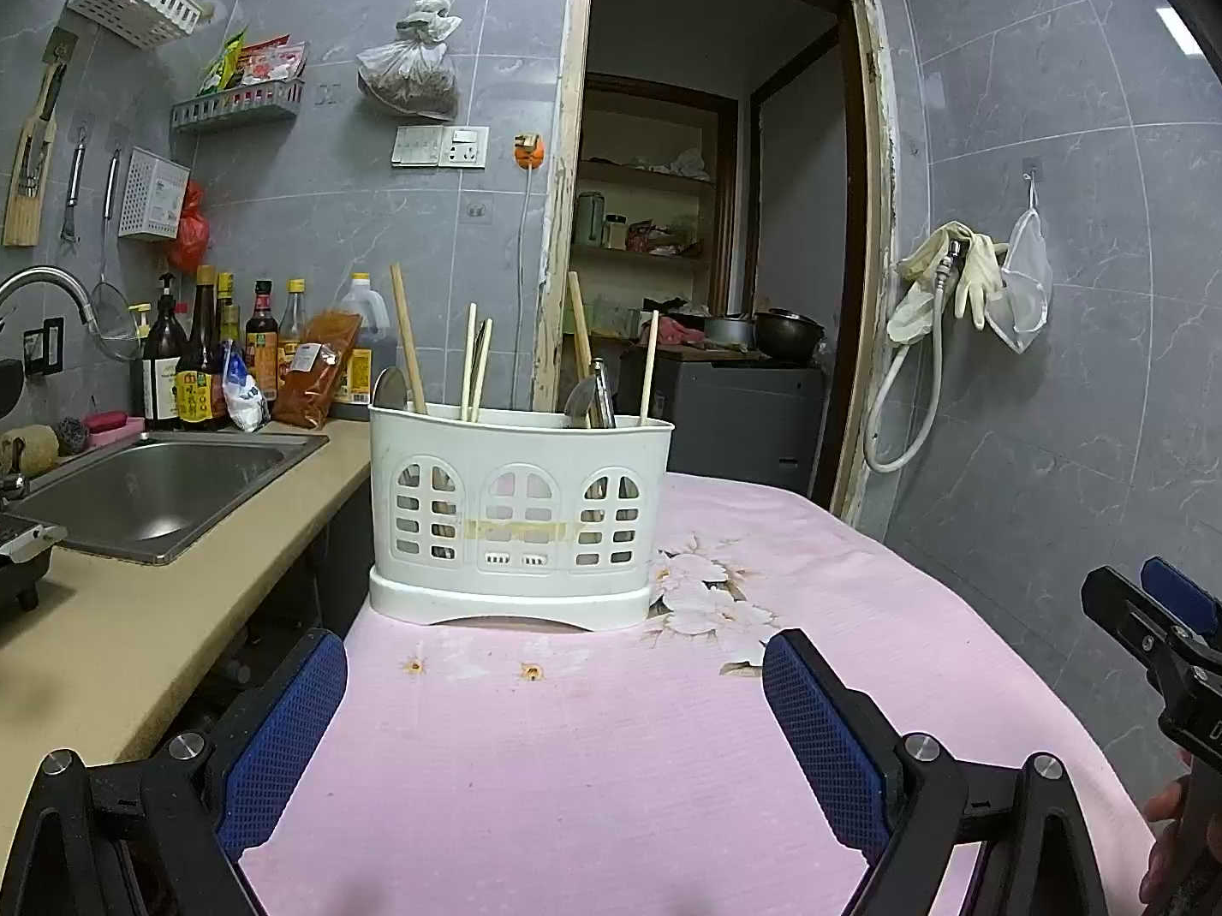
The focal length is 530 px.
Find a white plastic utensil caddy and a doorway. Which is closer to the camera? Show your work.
White plastic utensil caddy: pixel (510, 514), depth ~ 29.5 cm
Doorway: pixel (700, 115), depth ~ 186.1 cm
Comparison: 29.5 < 186.1
Answer: white plastic utensil caddy
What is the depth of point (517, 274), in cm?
88.3
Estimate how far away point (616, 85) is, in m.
1.77
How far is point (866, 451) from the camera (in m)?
0.95
